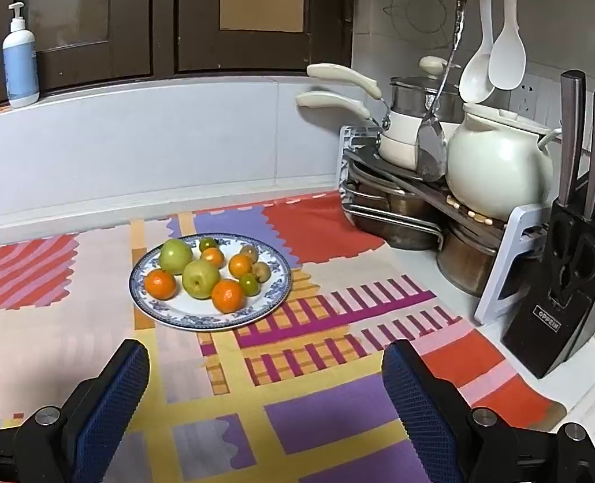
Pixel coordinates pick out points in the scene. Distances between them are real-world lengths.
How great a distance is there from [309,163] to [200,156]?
21.4 centimetres

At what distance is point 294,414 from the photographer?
0.302 m

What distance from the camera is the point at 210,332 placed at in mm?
392

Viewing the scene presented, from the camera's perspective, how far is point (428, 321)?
432mm

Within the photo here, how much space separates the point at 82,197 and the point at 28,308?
9.35 inches

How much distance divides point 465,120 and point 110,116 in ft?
1.746

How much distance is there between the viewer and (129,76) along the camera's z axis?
0.537 meters

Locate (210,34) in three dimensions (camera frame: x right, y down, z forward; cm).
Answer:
(-15.0, -37.7, 55.5)

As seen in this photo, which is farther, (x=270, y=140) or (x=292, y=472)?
(x=270, y=140)

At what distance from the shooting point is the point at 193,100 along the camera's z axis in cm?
54.6

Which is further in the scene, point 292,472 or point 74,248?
point 74,248

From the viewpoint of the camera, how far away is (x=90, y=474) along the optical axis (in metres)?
0.060

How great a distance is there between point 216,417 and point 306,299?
0.677 ft

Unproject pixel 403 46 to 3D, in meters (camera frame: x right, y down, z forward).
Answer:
(0.212, -0.375, 0.594)

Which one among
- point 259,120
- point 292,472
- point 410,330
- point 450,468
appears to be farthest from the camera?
point 259,120

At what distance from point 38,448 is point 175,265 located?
42.4 cm

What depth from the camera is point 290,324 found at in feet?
1.362

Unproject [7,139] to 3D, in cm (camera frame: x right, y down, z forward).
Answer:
(-48.4, -17.7, 43.5)

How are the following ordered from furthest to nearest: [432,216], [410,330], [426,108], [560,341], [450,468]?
[432,216] → [426,108] → [410,330] → [560,341] → [450,468]

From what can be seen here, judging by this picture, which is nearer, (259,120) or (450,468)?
(450,468)

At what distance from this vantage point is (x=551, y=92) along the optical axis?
16.70 inches

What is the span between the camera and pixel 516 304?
1.485 ft

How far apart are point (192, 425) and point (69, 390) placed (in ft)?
0.456
